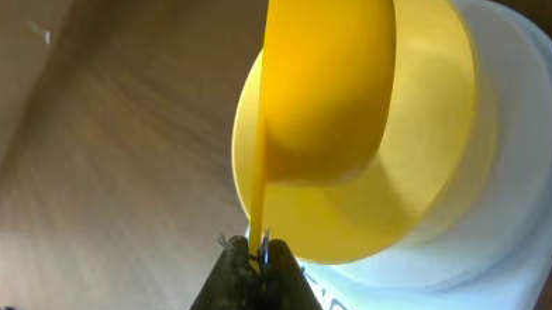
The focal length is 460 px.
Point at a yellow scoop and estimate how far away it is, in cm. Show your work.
Pixel: (328, 64)
Endpoints: (261, 96), (388, 110)
Apparent size = sqrt((388 - 261)^2 + (110 - 96)^2) = 128 px
Actual size ≈ 2.9 cm
Distance from the camera = focal length * actual size / apparent size = 460 * 2.9 / 128 = 10.4 cm
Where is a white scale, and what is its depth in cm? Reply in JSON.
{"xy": [441, 296], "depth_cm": 18.7}
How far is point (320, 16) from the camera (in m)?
0.099
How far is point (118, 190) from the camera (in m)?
0.478
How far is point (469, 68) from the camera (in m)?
0.145
